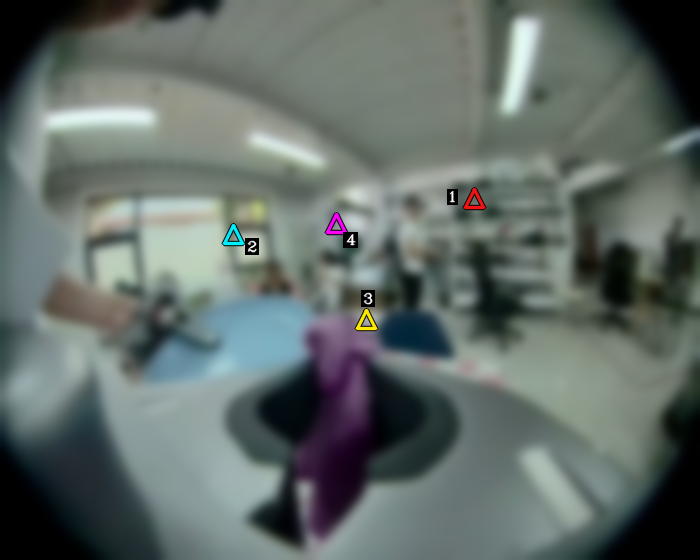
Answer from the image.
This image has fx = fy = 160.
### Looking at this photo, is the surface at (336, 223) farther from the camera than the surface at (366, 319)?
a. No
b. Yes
b

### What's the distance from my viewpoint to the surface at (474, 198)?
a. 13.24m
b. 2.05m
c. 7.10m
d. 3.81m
b

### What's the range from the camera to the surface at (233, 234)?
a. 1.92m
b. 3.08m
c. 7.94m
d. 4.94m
b

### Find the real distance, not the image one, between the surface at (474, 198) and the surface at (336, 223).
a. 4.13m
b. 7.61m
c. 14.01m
a

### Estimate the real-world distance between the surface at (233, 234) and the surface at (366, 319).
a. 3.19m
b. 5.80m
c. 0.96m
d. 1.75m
a

